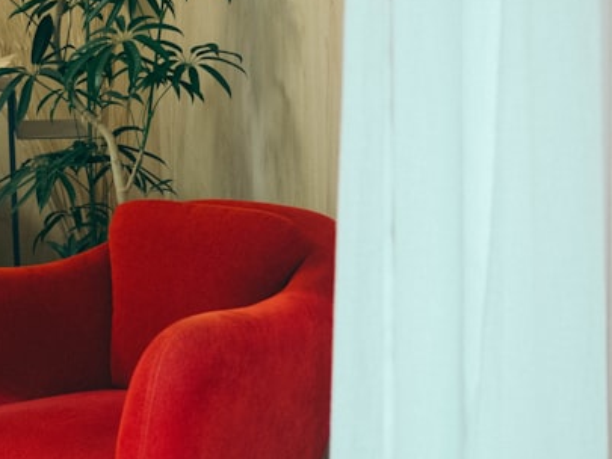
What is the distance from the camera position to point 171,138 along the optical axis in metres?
4.22

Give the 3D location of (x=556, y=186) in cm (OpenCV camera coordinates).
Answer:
(26, -5, 149)

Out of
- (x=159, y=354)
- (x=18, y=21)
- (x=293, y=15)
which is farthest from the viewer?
(x=18, y=21)

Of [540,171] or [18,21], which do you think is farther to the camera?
[18,21]

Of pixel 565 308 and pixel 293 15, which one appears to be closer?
pixel 565 308

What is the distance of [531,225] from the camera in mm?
1491

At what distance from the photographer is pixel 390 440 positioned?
1511 mm

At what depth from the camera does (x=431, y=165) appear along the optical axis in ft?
4.79

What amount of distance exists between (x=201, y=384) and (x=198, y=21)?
189 centimetres

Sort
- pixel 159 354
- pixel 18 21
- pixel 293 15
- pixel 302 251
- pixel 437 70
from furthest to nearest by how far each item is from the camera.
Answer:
1. pixel 18 21
2. pixel 293 15
3. pixel 302 251
4. pixel 159 354
5. pixel 437 70

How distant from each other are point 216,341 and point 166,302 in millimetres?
472

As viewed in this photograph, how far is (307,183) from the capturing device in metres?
3.13

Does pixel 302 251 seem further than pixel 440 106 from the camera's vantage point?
Yes

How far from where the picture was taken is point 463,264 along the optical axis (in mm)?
1507

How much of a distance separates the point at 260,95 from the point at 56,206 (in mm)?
1092

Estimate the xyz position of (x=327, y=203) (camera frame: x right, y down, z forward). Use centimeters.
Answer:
(4, -6, 301)

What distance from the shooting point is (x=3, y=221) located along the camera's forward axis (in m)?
4.28

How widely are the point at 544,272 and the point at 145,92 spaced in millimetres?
2929

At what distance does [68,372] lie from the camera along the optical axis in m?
2.79

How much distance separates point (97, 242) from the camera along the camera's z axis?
12.0ft

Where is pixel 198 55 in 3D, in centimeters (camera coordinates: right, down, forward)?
(-25, -41, 330)

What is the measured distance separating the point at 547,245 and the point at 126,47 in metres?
1.72

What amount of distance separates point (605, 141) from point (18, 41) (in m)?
2.87
